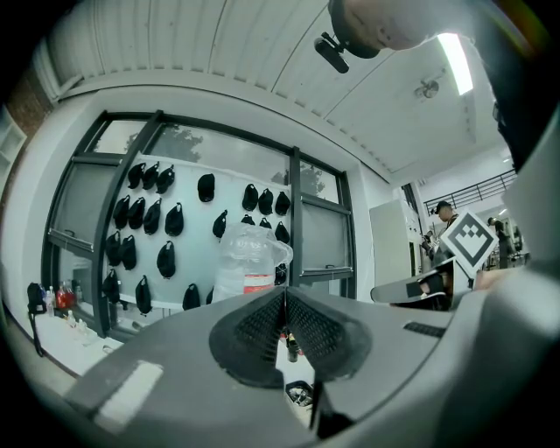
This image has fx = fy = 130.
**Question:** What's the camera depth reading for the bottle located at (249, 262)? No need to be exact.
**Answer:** 0.5m.

